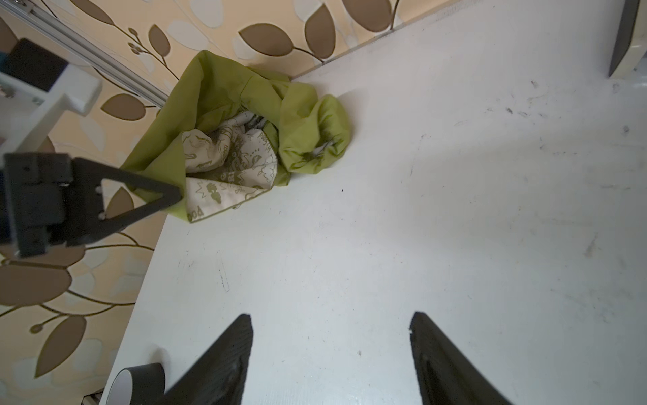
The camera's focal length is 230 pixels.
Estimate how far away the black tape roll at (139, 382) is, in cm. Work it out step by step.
Physical size ≈ 8.7 cm
Edges: (112, 383), (164, 383)
Size in the image = 164 − 112 = 52 px
Depth = focal length × physical size / size in the image = 230 × 8.7 / 52 = 38.5 cm
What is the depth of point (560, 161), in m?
0.22
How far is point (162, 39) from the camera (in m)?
0.53
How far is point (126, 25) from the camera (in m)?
0.51
